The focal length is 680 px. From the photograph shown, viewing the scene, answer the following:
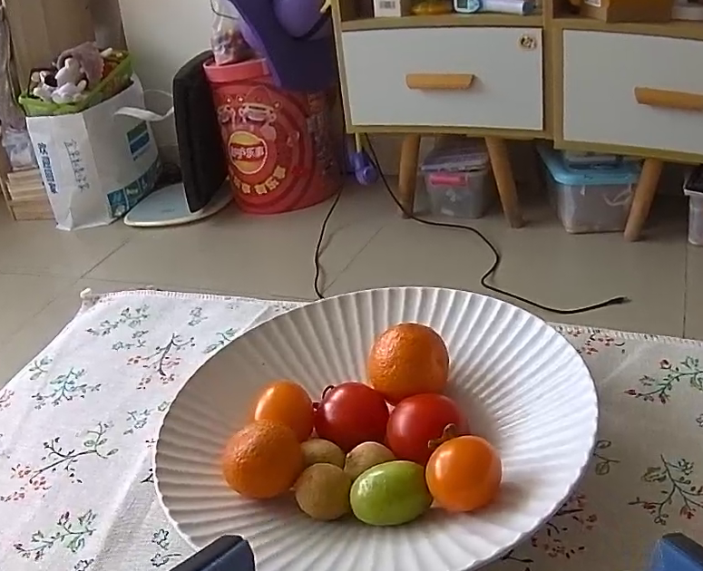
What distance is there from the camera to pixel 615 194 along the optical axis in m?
1.130

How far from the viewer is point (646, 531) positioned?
10.35 inches

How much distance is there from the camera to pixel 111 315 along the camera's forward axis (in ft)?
1.673

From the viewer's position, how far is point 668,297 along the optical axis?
979 mm

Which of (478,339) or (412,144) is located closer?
(478,339)

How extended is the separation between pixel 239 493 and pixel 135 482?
8.5 centimetres

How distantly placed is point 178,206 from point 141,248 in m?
0.155

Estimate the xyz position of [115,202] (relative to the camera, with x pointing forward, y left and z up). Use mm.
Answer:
(1580, 578, 214)

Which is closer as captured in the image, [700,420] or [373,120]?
[700,420]

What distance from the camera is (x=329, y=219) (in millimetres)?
1361

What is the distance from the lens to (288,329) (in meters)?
0.381

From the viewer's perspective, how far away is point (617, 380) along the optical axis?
34.8cm

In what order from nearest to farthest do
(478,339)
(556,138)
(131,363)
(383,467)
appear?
(383,467) < (478,339) < (131,363) < (556,138)

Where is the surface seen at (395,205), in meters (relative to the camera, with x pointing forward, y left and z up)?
(1.370, -0.088, 0.164)

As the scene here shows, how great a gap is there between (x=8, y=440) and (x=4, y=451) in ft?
0.036

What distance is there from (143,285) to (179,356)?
0.889 metres

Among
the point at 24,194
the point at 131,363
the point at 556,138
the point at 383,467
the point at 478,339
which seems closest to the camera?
the point at 383,467

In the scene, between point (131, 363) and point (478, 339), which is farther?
point (131, 363)

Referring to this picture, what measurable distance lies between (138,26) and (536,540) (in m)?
1.712

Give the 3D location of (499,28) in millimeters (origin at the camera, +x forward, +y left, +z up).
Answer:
(1026, -225, 424)

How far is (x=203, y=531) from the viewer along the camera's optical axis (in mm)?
256

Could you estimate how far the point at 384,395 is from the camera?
0.324 meters

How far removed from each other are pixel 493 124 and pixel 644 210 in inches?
11.97
